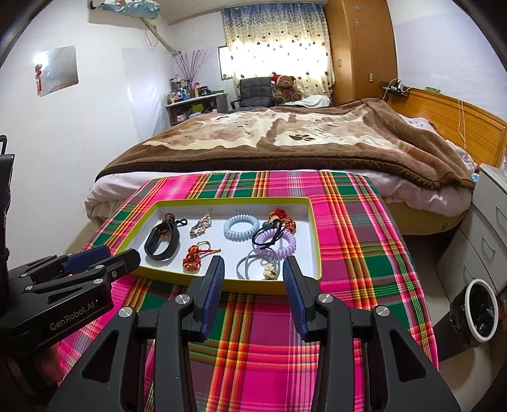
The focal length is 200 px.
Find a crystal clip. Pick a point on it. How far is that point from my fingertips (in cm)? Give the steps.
Where the fingertips would meet: pixel (253, 266), depth ≈ 12.9 cm
Crystal clip: pixel (200, 225), depth ≈ 30.8 cm
Ahead = object depth - fingertip depth = 30.8 - 12.9 = 17.9 cm
Right of the fingertips ≈ -8.4 cm
Down from the fingertips ≈ -1.6 cm
Distance = √(ahead² + right² + down²) = √(17.9² + (-8.4)² + (-1.6)²) = 19.8 cm
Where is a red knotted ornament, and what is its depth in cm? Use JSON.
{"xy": [193, 257], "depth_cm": 24.7}
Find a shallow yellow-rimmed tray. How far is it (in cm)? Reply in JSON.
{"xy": [312, 222], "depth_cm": 25.5}
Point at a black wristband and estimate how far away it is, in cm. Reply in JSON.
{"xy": [160, 242], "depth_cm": 28.7}
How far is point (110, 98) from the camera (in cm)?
117.3
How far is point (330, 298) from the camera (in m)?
0.075
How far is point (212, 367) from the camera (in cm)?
14.0
